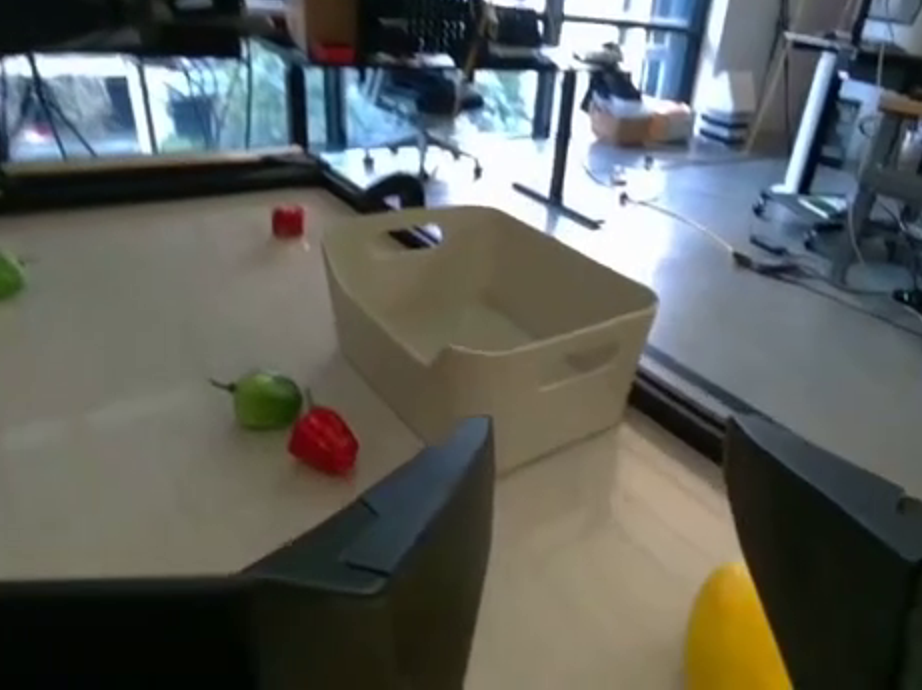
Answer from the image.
* **approach-axis distance from fingertips to the red pepper near 323,443 (inches):** 7.4
* **lateral correction for the white basket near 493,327 (inches; use signs: + is right):** -2.4
* **wrist cam up-down from the gripper axis to the red pepper near 323,443 (inches; use signs: + is down):** 4.4
* **axial distance tip to the white basket (inches):** 14.0
* **the red pepper near 323,443 left or right of hand:** left
